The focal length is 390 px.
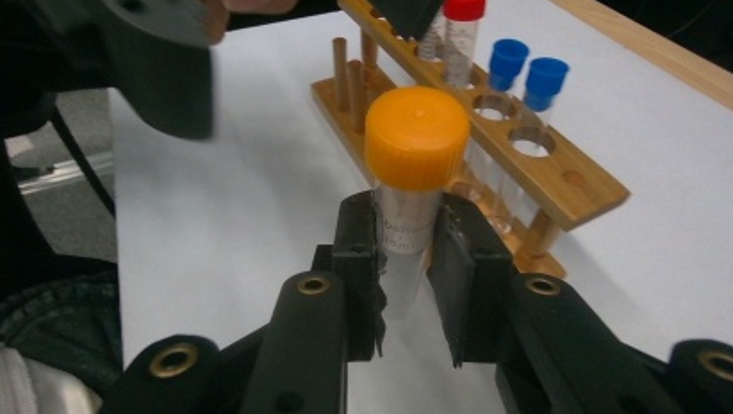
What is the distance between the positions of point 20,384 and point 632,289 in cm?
36.6

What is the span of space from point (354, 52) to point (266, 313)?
291 millimetres

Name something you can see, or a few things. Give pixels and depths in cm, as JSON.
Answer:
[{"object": "orange-capped tube", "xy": [412, 182], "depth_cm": 6.8}]

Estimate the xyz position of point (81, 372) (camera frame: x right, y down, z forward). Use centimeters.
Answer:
(-18.6, 10.7, 25.1)

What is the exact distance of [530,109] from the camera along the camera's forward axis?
178 millimetres

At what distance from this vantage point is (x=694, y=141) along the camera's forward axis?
31.4cm

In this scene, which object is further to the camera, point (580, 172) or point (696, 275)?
point (696, 275)

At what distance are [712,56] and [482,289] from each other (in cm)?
170.2

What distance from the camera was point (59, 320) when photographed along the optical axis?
0.27 metres

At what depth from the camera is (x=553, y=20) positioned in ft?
1.45

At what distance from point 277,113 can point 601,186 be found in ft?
0.85

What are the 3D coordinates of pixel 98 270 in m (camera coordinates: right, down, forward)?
(-0.231, 0.055, 0.333)

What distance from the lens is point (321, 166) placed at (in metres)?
0.30

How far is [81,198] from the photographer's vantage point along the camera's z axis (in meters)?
1.13

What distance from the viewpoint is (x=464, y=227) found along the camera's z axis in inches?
3.10

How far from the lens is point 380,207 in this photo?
0.264 feet

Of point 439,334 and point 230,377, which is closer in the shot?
point 230,377

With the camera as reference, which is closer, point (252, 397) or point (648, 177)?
point (252, 397)
